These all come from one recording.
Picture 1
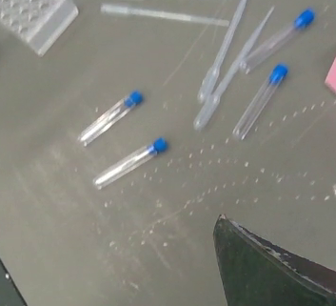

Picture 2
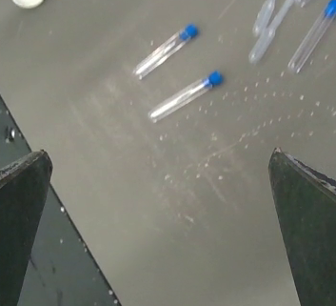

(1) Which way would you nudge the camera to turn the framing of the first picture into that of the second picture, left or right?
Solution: Left.
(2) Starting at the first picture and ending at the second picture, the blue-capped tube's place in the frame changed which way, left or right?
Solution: Right.
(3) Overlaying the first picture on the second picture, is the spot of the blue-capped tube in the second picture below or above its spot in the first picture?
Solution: Above.
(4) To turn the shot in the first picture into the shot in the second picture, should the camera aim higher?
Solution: No.
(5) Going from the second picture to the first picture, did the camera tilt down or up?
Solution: Up.
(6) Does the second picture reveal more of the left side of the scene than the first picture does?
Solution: Yes.
